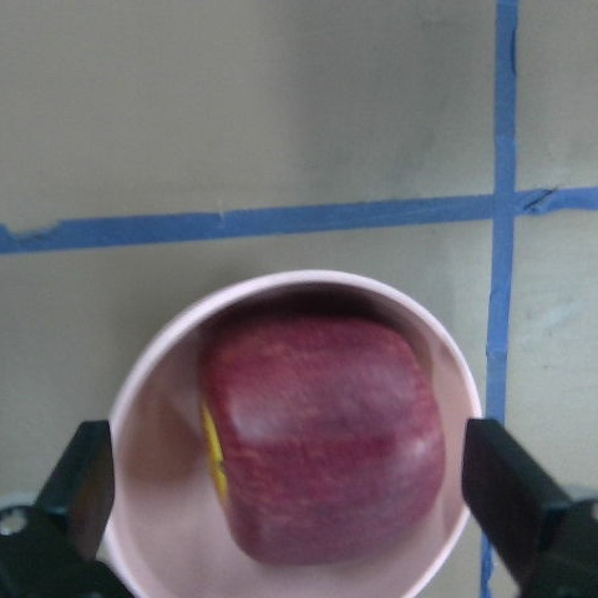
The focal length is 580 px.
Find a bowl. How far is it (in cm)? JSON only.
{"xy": [186, 551], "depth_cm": 20.4}
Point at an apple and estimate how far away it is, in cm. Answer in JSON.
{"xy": [322, 411], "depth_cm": 15.3}
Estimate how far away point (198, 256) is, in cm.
20.7
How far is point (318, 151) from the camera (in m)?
0.211
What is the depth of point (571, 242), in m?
0.247
